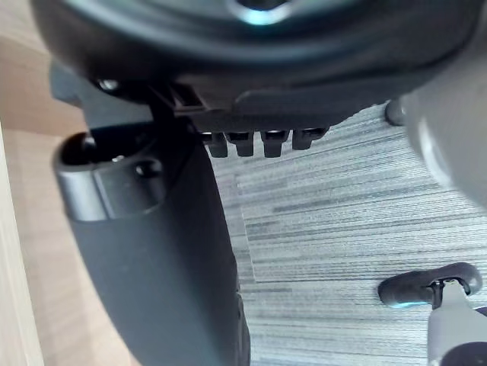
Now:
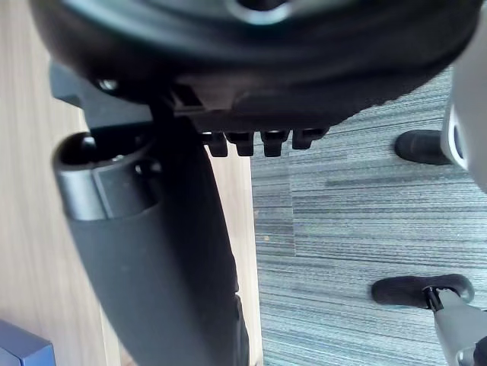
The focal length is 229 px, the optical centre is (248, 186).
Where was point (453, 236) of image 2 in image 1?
[389, 250]
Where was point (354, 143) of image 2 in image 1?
[291, 171]
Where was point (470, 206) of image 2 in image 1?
[399, 219]
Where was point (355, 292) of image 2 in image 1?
[313, 312]
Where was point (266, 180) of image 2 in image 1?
hidden
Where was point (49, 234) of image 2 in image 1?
out of view
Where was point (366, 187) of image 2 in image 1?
[307, 211]
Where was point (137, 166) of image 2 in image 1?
on the gripper
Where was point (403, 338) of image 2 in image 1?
[363, 354]
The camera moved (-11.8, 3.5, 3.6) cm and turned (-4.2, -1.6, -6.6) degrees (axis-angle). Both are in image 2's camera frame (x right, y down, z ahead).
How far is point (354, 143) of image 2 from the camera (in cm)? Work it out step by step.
Match in image 1: (291, 171)
Lens distortion: small
Corrected for the turn = (291, 171) rotated by (4.2, 1.6, 6.6) degrees = (300, 159)
Shift in x = 300 - 354 = -54 px
Pixels from centre = 300 - 248 = 52 px
Depth = (focal length * move right - pixels from centre * move ahead) / shift = (229 * (-11.8) - 52 * 3.6) / (-54) = (-2702.2 - 187.2) / (-54) = -2889.4 / (-54) = 53.5 cm
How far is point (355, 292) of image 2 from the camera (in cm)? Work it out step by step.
Match in image 1: (313, 312)
Lens distortion: small
Corrected for the turn = (313, 312) rotated by (4.2, 1.6, 6.6) degrees = (304, 298)
Shift in x = 304 - 355 = -51 px
Pixels from centre = 304 - 248 = 56 px
Depth = (focal length * move right - pixels from centre * move ahead) / shift = (229 * (-11.8) - 56 * 3.6) / (-51) = (-2702.2 - 201.6) / (-51) = -2903.8 / (-51) = 56.9 cm
